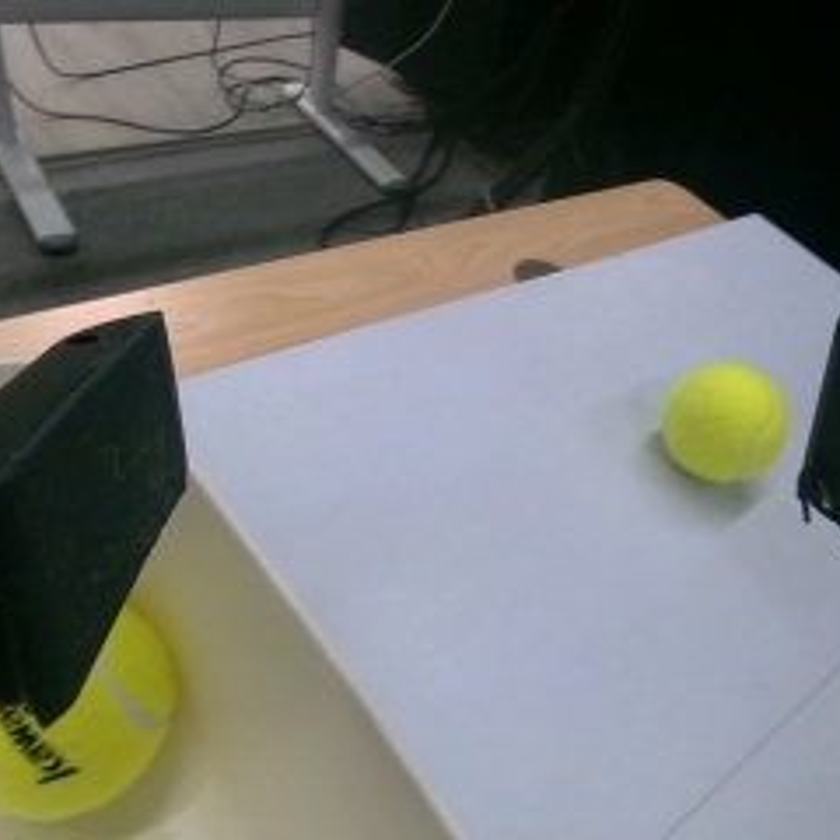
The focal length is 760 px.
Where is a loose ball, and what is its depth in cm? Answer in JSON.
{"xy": [726, 421], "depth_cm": 39.3}
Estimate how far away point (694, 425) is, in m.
0.40
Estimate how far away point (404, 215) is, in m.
1.85
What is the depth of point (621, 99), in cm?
164.4
